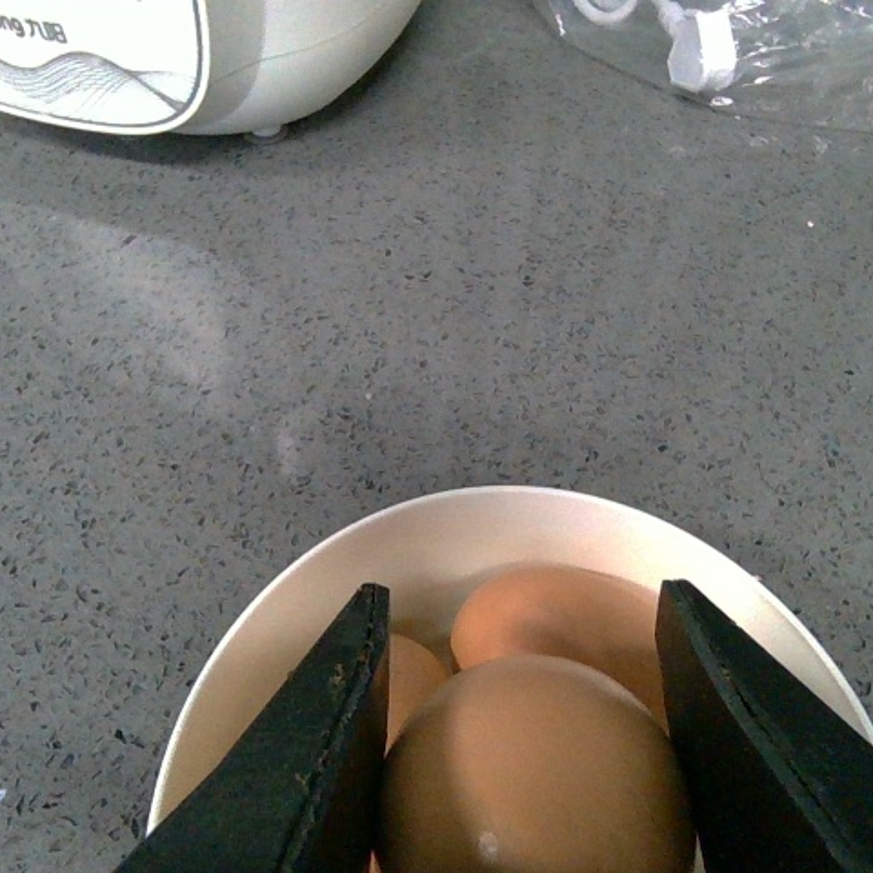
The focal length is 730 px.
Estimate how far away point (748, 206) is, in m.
0.285
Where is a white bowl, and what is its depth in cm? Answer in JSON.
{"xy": [431, 546], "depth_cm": 14.6}
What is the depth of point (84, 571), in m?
0.186
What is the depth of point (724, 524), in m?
0.198
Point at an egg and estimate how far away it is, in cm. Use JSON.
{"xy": [531, 768], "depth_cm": 7.7}
